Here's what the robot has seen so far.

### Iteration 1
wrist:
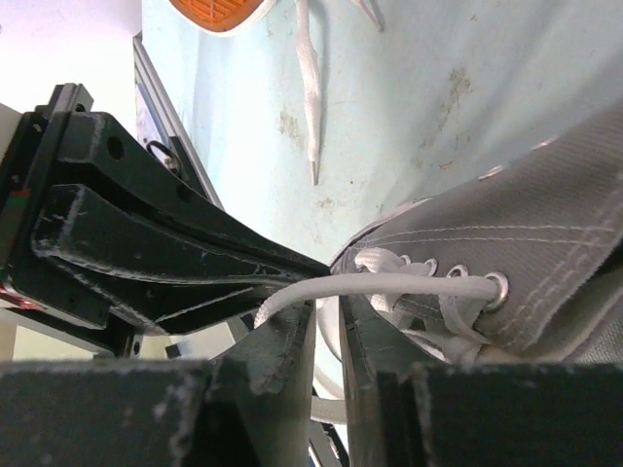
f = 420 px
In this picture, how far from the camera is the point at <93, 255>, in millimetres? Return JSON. {"estimate_mm": 126}
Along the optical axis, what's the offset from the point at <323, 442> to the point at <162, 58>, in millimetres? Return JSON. {"estimate_mm": 178}
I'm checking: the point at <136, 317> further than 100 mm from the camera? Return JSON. {"estimate": true}

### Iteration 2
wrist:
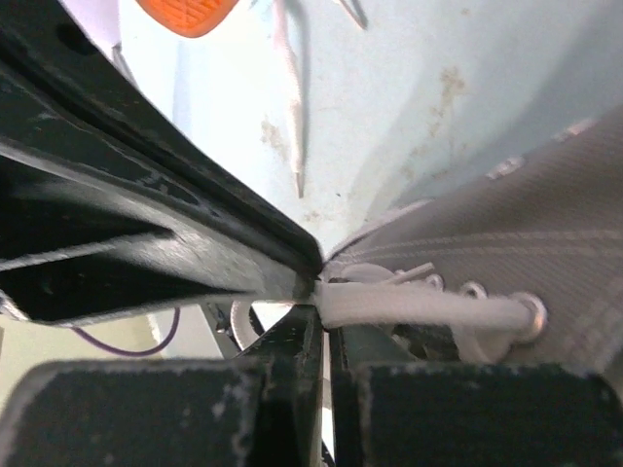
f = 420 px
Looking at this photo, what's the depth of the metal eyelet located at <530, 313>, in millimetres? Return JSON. {"estimate_mm": 72}

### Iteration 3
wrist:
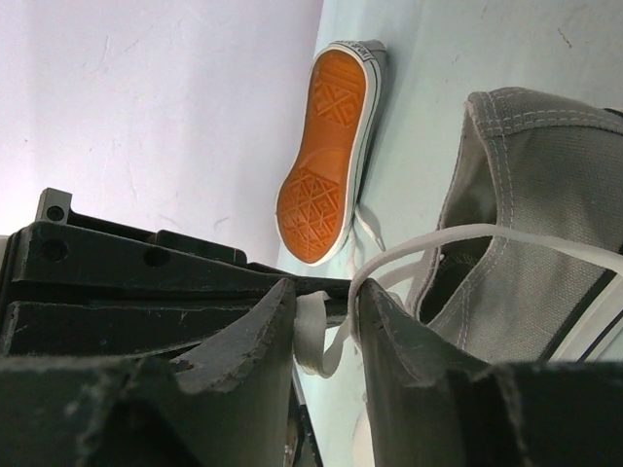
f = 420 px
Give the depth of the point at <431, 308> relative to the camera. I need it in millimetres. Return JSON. {"estimate_mm": 173}
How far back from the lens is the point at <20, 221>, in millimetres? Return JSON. {"estimate_mm": 758}
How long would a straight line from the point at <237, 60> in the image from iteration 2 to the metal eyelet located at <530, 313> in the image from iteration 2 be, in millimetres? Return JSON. {"estimate_mm": 270}
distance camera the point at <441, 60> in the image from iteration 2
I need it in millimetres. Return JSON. {"estimate_mm": 150}
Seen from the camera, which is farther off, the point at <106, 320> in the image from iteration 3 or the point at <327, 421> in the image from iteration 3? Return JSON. {"estimate": "point at <327, 421> in the image from iteration 3"}
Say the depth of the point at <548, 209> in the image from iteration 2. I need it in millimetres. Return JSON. {"estimate_mm": 75}
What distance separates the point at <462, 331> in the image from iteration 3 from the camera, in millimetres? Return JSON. {"estimate_mm": 178}
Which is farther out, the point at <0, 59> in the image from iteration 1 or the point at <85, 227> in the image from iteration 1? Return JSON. {"estimate": "point at <0, 59> in the image from iteration 1"}
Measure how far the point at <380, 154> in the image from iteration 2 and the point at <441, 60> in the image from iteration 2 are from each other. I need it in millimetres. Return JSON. {"estimate_mm": 50}
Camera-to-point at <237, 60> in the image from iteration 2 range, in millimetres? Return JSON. {"estimate_mm": 289}
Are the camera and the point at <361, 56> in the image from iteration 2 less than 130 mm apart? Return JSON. {"estimate": false}
